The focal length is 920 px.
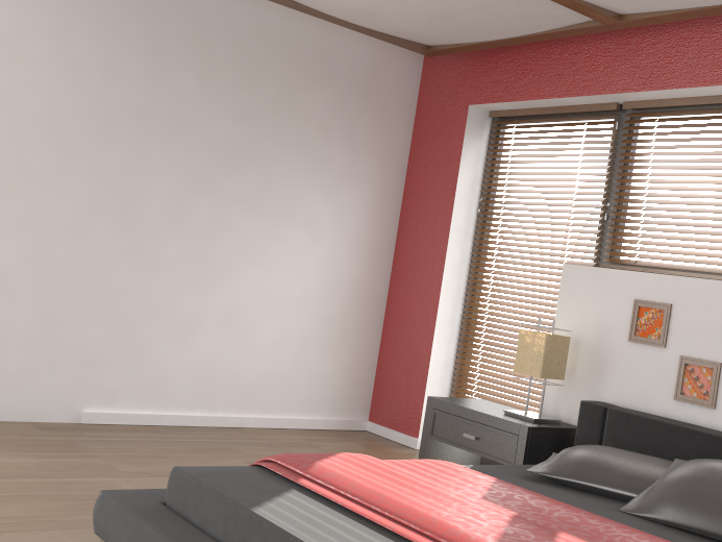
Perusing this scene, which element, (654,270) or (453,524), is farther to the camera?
(654,270)

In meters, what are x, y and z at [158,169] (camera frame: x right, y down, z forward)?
(-1.09, -0.55, 4.96)

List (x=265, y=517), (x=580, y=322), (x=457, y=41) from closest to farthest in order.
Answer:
(x=265, y=517) < (x=580, y=322) < (x=457, y=41)

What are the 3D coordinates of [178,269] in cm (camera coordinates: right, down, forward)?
(-100, -1, 509)

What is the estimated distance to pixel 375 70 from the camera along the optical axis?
5.76 m

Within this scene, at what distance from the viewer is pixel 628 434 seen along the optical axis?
4070 mm

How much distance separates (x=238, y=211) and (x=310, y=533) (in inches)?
122

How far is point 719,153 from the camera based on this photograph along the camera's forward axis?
4400 millimetres

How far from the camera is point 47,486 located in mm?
3573

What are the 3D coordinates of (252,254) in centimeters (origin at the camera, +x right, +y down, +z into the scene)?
(-63, -9, 536)

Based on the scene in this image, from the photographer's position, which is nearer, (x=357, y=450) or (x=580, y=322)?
(x=580, y=322)

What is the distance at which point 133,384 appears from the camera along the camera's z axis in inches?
197

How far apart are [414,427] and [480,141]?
1.80 meters

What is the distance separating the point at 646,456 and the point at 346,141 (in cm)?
284

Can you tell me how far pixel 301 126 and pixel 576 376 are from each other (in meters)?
2.18

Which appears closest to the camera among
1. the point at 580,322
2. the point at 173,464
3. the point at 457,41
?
the point at 173,464

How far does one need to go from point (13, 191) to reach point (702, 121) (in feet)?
11.2

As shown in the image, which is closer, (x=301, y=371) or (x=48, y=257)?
(x=48, y=257)

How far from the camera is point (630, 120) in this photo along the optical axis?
4.85m

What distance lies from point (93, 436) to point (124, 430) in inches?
9.9

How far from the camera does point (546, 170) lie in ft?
17.5

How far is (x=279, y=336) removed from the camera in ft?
18.1

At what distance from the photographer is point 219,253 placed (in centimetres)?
523
